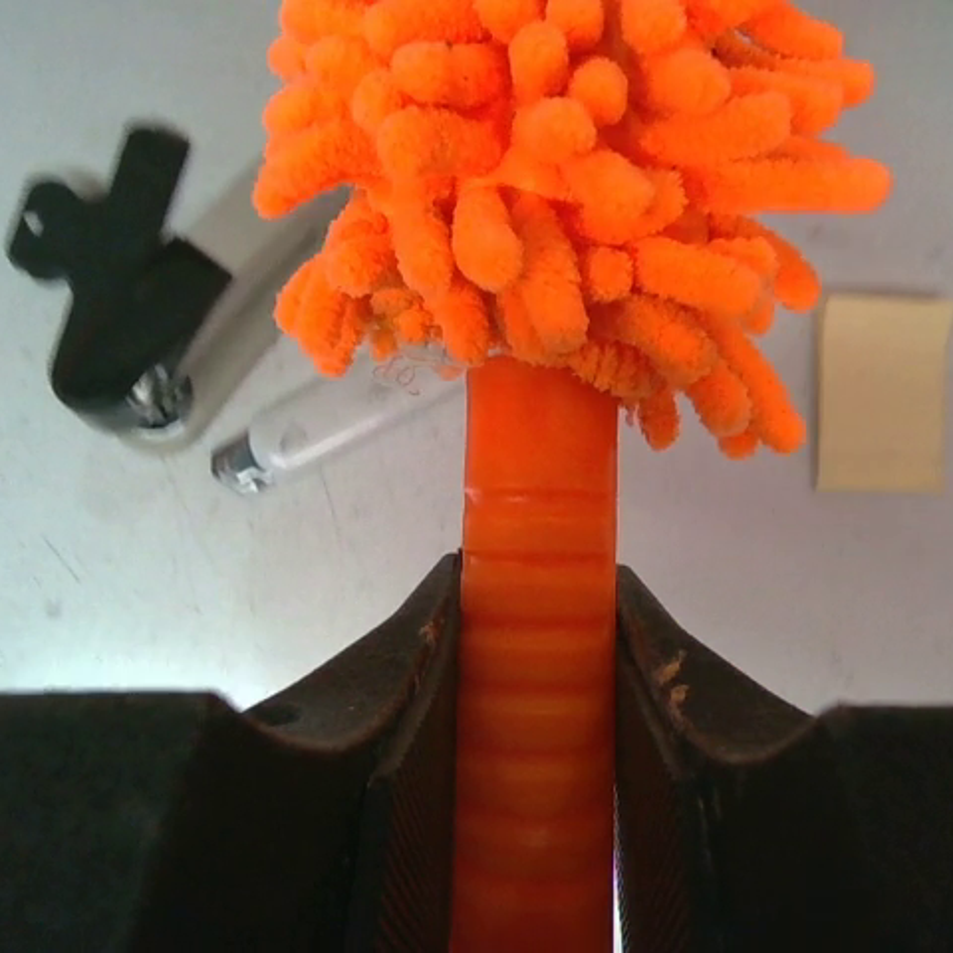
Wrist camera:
The breadth of the yellow sticky note seen at 884,342 is about 0.051 meters.
At its longest, the yellow sticky note seen at 884,342 measures roughly 0.076 meters.
